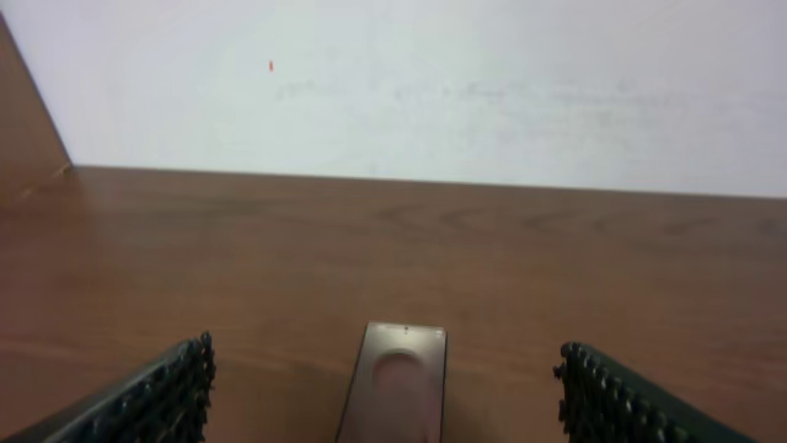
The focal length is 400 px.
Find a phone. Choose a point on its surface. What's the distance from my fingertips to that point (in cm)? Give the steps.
Where the fingertips would meet: pixel (392, 363), depth ~ 9.5 cm
Phone: pixel (391, 414), depth ~ 30.5 cm
Ahead = object depth - fingertip depth = 30.5 - 9.5 = 21.0 cm
Right of the fingertips ~ -0.3 cm
Down from the fingertips ~ 11.3 cm
Total distance = sqrt(ahead**2 + right**2 + down**2) = sqrt(21.0**2 + (-0.3)**2 + 11.3**2) = 23.8 cm
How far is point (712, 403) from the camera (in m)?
0.331
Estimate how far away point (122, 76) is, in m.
0.561
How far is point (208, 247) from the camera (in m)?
0.478
